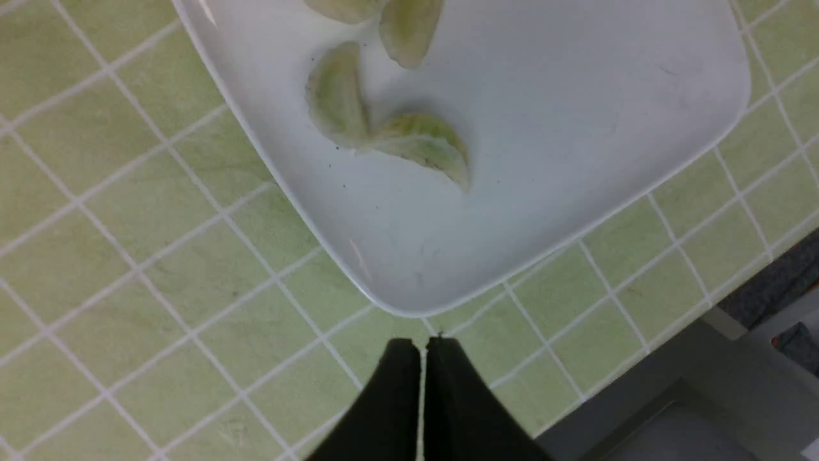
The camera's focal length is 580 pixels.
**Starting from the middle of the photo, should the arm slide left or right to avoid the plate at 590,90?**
left

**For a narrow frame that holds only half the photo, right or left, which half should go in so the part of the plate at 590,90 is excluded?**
left

